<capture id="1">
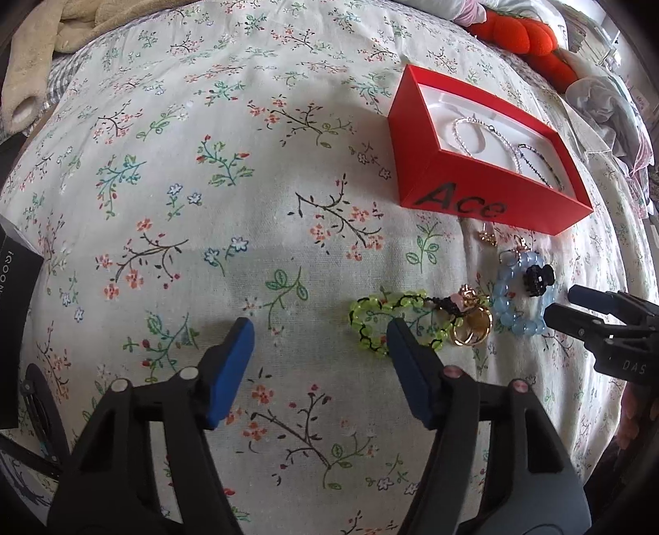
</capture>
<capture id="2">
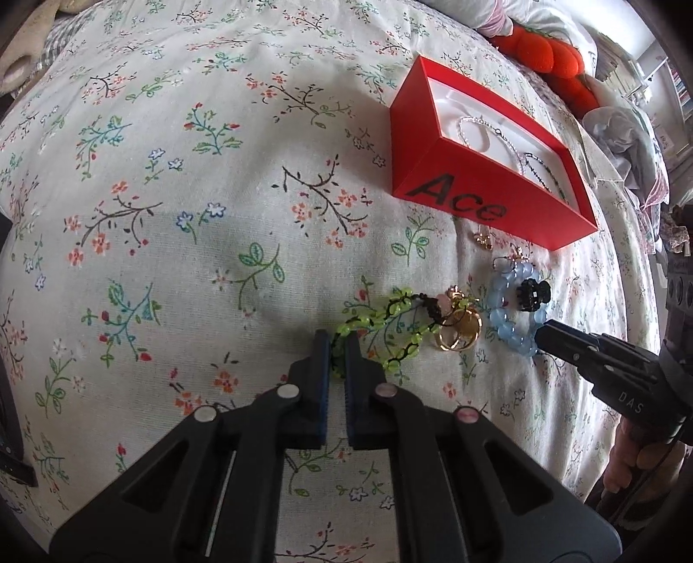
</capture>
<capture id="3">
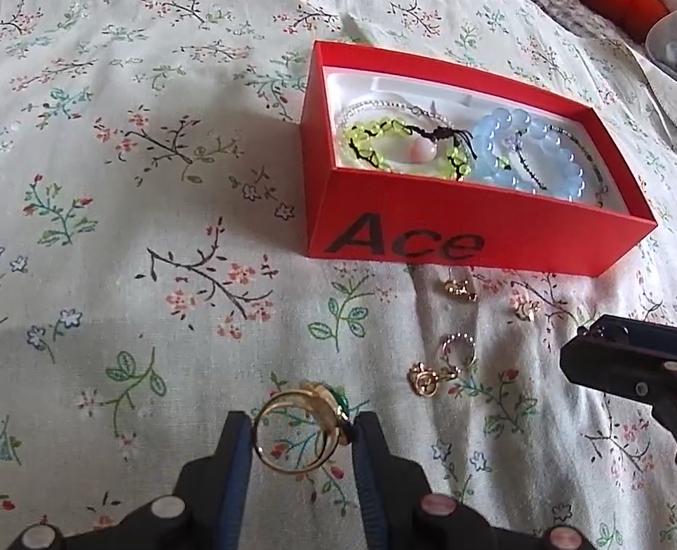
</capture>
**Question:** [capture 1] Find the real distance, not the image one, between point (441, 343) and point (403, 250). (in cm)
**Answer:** 5.9

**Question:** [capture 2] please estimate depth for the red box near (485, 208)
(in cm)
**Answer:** 15.2

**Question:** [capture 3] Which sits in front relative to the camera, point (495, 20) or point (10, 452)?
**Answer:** point (10, 452)

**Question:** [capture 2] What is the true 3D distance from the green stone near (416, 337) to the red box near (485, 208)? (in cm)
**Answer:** 9.7

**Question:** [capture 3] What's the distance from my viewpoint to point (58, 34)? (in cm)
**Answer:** 25.8

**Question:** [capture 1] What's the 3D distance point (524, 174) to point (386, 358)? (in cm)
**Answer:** 17.0

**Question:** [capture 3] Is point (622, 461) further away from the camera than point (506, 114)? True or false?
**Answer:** false

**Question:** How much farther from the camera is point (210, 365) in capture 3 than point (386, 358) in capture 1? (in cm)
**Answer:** 2.9

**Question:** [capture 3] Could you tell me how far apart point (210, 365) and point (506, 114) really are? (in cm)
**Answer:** 19.2

